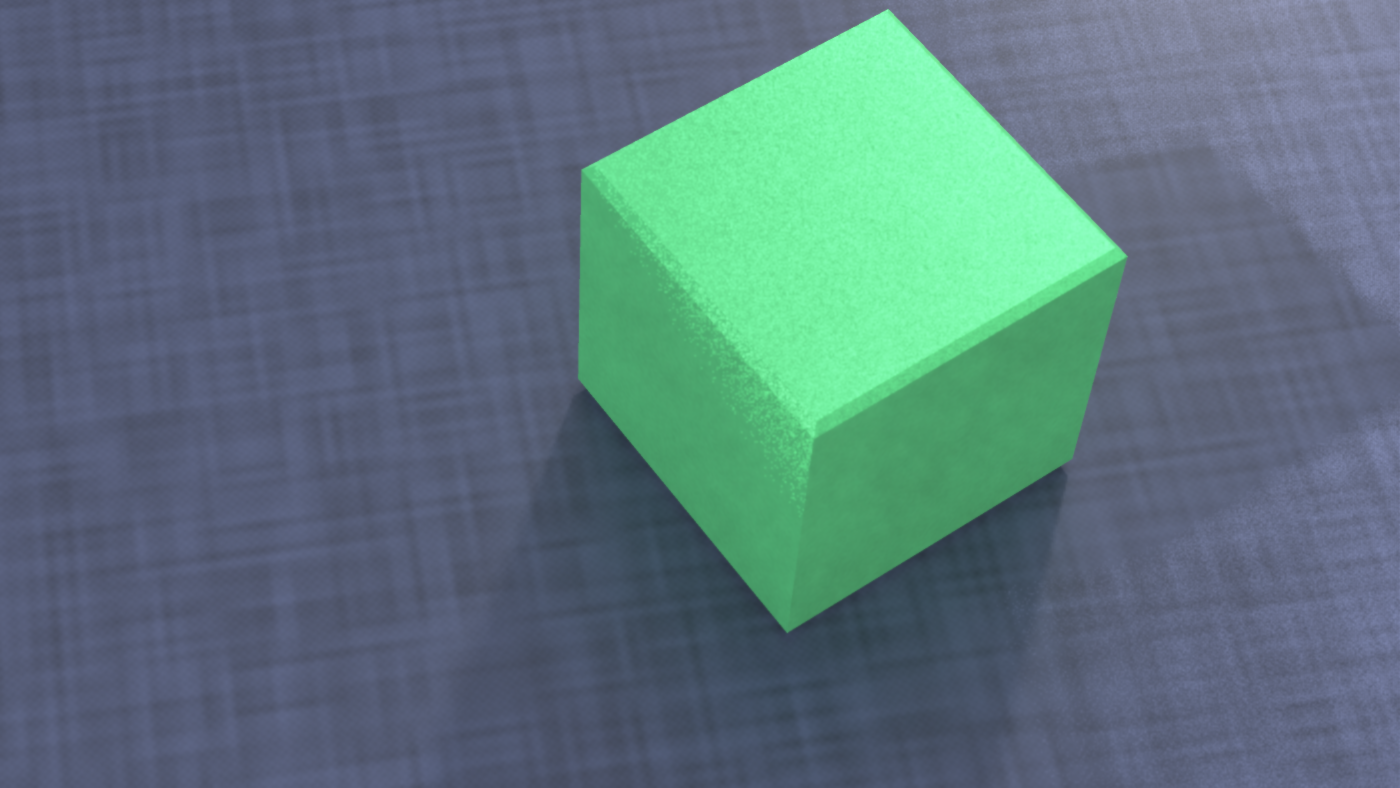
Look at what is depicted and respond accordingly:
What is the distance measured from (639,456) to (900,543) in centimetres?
3.7

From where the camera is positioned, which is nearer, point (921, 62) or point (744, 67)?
point (921, 62)

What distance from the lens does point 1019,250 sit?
340mm

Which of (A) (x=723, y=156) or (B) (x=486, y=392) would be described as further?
(B) (x=486, y=392)

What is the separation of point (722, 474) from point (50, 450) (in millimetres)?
88

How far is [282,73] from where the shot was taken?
16.14 inches

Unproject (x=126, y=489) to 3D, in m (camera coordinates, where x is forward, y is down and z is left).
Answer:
(0.370, 0.012, 0.073)

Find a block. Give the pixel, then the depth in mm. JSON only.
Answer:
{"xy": [840, 313], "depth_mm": 334}

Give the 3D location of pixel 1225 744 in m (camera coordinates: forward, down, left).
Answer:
(0.357, 0.043, -0.064)

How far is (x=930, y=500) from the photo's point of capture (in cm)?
35.9

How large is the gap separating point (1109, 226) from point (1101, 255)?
0.062m

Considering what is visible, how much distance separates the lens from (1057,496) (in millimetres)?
376

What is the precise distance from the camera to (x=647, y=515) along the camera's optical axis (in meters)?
0.371

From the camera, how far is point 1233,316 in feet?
1.290

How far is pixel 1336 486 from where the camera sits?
14.90 inches

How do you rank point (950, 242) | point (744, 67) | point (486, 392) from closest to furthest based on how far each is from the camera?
point (950, 242) → point (486, 392) → point (744, 67)

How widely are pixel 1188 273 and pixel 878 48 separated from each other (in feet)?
0.215

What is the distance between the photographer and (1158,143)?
0.410 m
